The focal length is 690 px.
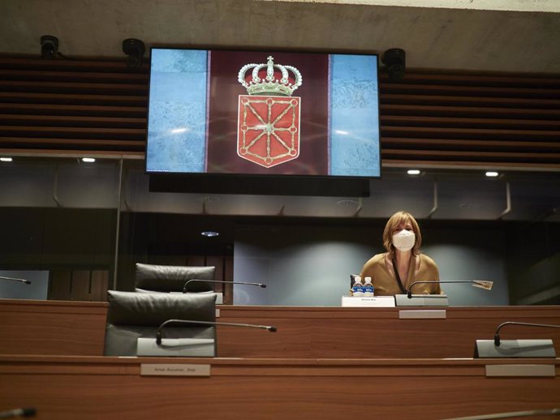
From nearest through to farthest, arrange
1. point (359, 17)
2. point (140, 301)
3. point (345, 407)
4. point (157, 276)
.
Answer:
1. point (345, 407)
2. point (140, 301)
3. point (157, 276)
4. point (359, 17)

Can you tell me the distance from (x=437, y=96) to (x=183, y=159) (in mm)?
2430

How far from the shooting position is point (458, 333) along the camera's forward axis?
3865 mm

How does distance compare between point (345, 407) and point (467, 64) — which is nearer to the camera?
point (345, 407)

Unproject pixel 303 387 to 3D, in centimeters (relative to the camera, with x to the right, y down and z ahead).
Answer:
(8, 61, 238)

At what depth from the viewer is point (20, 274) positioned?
499cm

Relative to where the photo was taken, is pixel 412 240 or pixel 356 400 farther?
pixel 412 240

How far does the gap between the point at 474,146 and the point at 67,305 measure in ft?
12.8

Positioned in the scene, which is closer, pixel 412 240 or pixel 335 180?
pixel 412 240

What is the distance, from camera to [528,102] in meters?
6.39

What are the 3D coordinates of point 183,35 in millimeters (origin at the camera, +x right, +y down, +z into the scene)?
(-818, -1488, 5887)

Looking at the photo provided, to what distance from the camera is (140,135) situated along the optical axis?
612cm

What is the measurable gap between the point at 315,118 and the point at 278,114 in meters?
0.32

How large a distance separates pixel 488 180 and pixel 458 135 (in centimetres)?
75

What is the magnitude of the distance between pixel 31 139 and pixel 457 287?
12.7ft

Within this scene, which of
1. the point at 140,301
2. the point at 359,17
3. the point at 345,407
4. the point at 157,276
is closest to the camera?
the point at 345,407

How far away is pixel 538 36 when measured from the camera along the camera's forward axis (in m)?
5.79

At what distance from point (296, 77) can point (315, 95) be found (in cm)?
23

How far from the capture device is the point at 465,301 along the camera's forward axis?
557 cm

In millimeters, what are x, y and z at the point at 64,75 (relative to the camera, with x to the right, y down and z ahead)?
(-1934, -1206, 6211)

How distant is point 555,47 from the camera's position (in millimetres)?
5957

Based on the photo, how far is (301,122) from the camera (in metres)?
5.91

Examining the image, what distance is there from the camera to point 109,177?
5.38 metres
